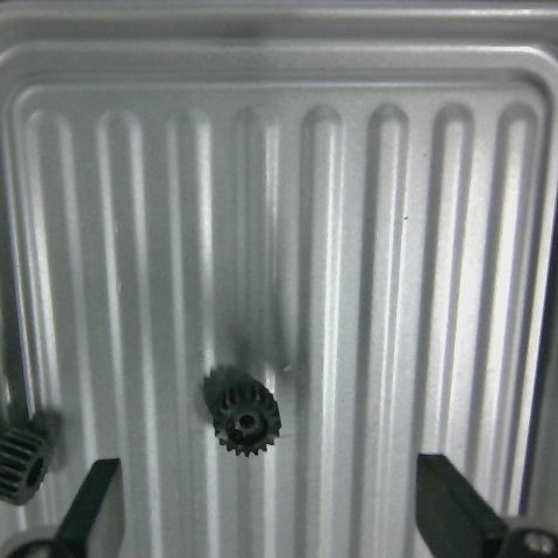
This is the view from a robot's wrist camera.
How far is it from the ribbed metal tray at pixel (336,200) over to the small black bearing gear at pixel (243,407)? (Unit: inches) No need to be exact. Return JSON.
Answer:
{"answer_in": 3}
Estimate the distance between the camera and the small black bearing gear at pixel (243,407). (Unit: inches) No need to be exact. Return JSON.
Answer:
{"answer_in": 7}
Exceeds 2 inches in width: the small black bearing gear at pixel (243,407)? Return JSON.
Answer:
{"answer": false}
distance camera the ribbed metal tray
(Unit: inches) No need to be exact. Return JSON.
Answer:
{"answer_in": 7}
